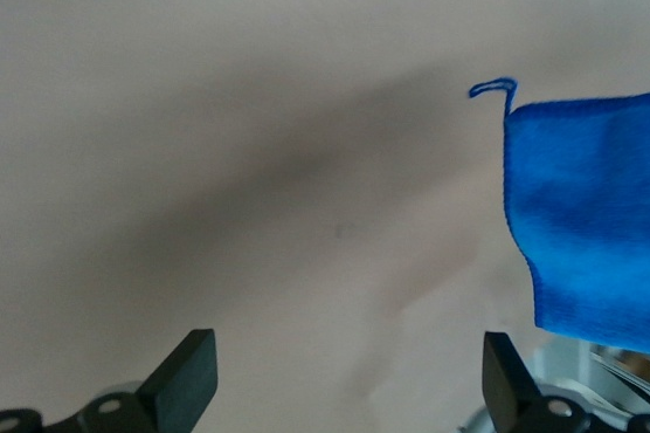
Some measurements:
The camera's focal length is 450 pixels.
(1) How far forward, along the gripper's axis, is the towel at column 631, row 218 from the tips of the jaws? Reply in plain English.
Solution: For the fingertips to be even with the towel at column 631, row 218, the arm must advance 8.8 centimeters.
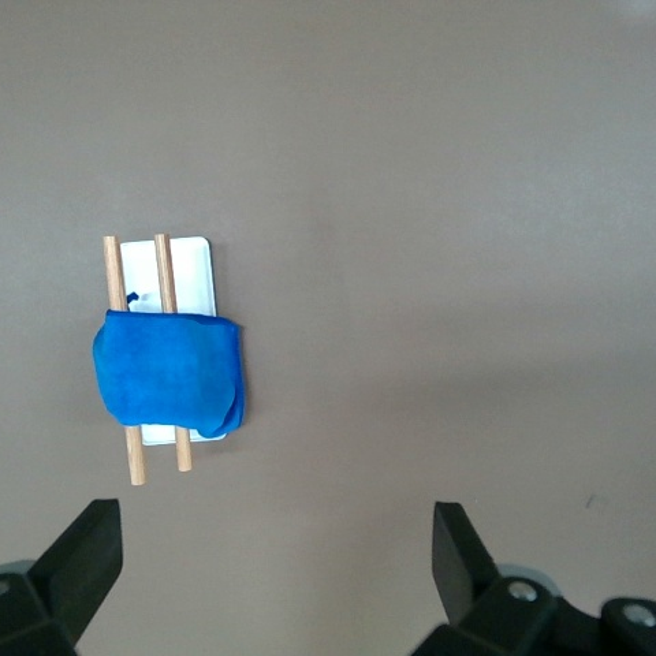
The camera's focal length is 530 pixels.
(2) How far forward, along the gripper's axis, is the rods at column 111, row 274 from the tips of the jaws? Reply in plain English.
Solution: For the fingertips to be even with the rods at column 111, row 274, the arm must advance 33.6 centimeters.
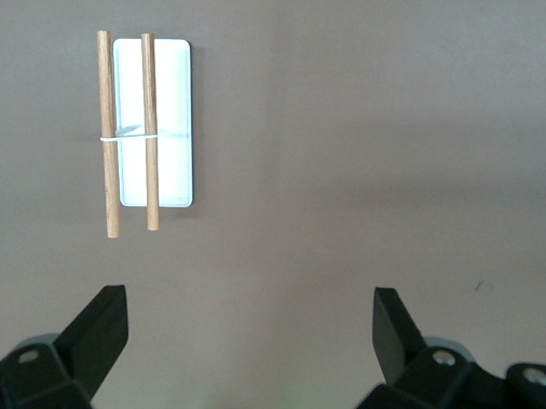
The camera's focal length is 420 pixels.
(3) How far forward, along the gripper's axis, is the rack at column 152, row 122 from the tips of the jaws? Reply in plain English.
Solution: For the fingertips to be even with the rack at column 152, row 122, the arm must advance 34.7 centimeters.
